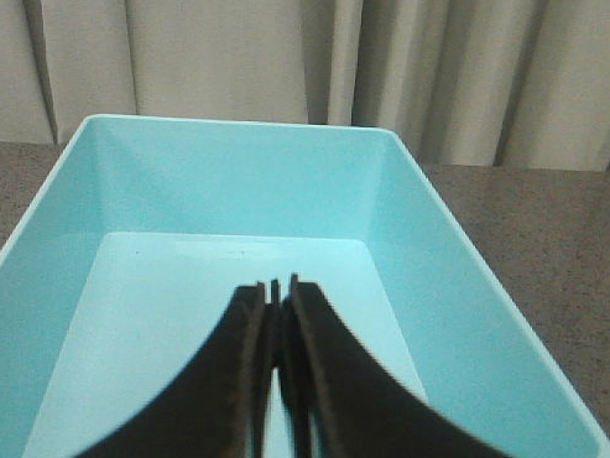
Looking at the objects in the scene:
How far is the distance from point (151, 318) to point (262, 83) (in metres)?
0.31

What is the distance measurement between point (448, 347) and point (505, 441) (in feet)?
0.23

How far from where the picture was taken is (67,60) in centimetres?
58.8

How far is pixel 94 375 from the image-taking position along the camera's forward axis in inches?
13.98

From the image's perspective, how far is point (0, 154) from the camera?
0.61m

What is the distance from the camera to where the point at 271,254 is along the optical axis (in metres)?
0.49

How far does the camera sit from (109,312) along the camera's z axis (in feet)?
1.33

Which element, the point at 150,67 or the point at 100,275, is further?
the point at 150,67

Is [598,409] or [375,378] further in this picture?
[598,409]

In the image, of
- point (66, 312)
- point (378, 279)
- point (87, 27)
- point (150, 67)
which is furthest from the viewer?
point (150, 67)

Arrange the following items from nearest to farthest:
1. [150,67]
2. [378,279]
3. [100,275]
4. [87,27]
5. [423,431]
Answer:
[423,431] < [100,275] < [378,279] < [87,27] < [150,67]

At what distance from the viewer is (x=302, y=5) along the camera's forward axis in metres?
0.60

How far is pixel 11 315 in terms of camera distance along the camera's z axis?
28.6 centimetres

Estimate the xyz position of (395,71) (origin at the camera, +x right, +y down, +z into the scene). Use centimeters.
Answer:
(9.7, -16.9, 64.5)

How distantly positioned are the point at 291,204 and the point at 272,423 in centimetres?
20.2

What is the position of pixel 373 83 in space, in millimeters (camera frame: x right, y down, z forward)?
(75, -161, 666)

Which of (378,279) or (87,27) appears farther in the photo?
(87,27)

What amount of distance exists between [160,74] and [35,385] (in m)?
0.39

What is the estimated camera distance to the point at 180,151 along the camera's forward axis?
464mm

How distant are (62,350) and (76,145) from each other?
5.27 inches

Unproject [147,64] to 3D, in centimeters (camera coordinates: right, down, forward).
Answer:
(-16.6, -17.3, 62.3)

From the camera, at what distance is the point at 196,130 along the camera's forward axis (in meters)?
0.46

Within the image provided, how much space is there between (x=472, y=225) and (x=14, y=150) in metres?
0.47
